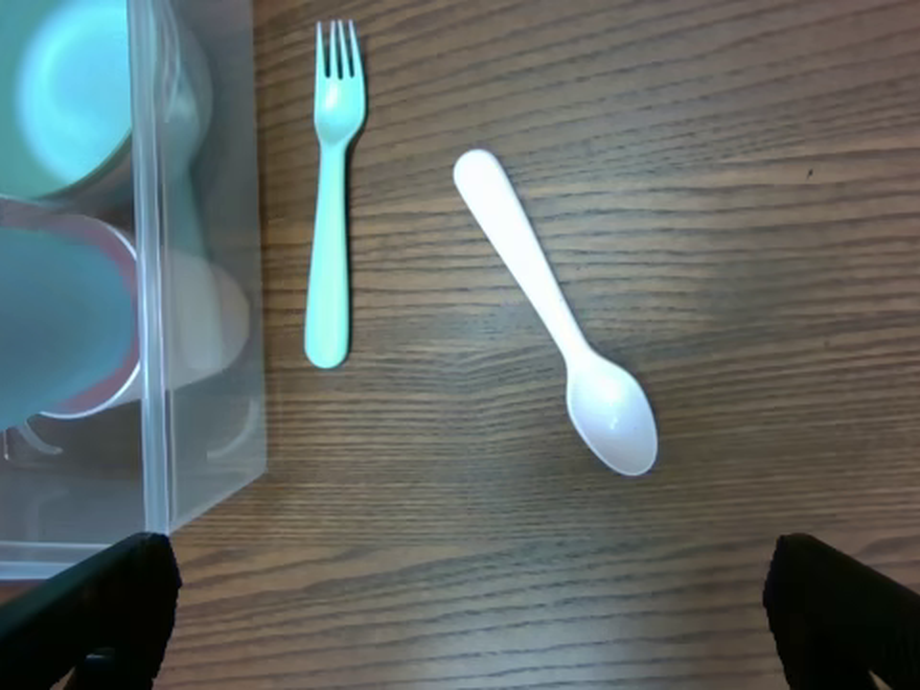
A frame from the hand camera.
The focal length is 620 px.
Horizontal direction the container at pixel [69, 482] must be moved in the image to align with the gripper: right.
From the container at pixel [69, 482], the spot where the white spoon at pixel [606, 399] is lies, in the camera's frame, 10.7 inches to the right, 2.0 inches up and 2.4 inches back.
